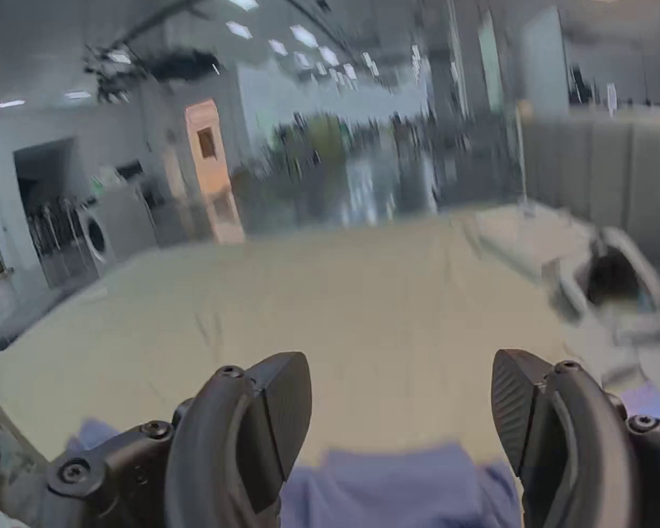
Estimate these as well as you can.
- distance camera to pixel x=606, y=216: 19.6 in.
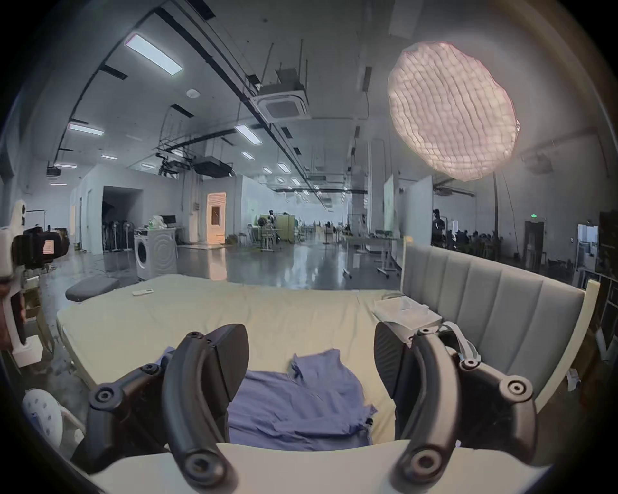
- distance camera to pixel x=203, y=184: 268.7 in.
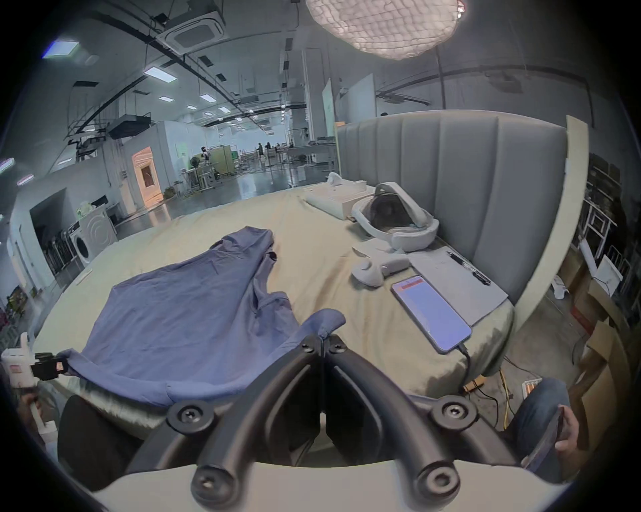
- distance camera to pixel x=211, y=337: 10.8 in.
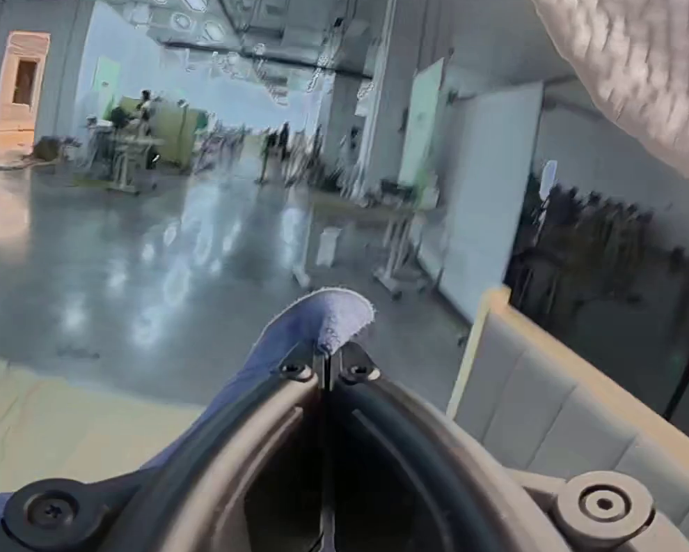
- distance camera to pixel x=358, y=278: 134.8 in.
